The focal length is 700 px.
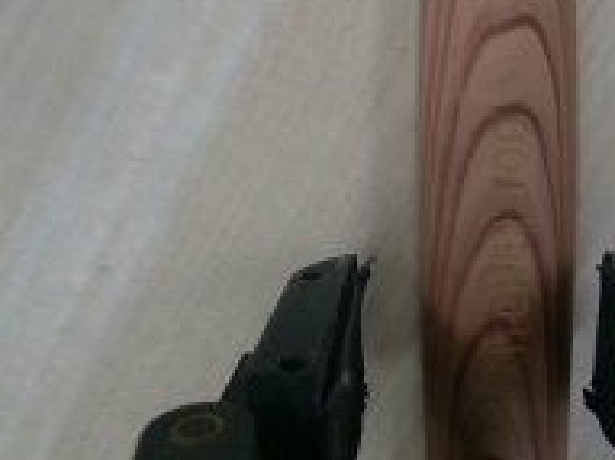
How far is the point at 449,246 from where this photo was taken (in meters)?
0.102

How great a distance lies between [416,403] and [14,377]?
0.066 metres

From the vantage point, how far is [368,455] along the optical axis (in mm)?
117

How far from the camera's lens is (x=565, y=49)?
0.319ft

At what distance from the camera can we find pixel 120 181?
0.115 metres

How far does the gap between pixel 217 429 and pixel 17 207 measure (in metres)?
0.066

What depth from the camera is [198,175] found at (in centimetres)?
11.3

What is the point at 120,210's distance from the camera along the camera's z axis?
0.378 feet

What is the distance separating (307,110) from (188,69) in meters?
0.019

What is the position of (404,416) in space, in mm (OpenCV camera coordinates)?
(16, 32, 116)

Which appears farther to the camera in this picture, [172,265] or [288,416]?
[172,265]

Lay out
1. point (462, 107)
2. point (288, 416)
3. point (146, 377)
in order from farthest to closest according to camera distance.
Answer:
point (146, 377)
point (462, 107)
point (288, 416)

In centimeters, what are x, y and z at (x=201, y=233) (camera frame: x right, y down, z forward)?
(-1.6, 0.1, 11.4)

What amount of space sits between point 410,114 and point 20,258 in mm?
65

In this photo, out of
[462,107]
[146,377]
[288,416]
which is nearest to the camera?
[288,416]

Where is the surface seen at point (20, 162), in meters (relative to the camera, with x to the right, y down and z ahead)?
(-0.043, -0.010, 0.116)

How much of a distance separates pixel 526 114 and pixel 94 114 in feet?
0.214

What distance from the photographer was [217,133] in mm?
112

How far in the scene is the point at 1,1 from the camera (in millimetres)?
113

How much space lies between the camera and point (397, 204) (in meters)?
0.110

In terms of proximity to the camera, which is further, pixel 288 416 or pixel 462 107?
pixel 462 107

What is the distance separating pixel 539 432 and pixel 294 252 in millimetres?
48

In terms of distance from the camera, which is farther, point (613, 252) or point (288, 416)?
point (613, 252)
